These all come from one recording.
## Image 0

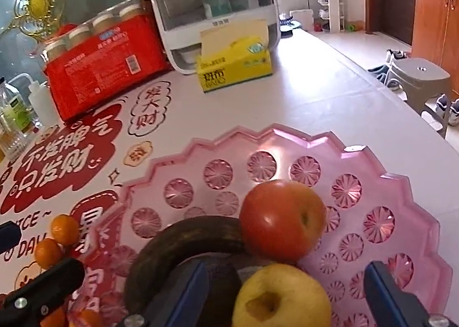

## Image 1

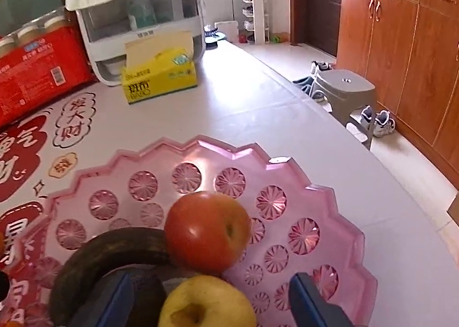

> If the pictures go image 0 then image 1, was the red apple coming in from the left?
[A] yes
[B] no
B
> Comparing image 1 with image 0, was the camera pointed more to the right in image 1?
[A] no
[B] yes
B
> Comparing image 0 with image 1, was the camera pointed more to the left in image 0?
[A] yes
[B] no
A
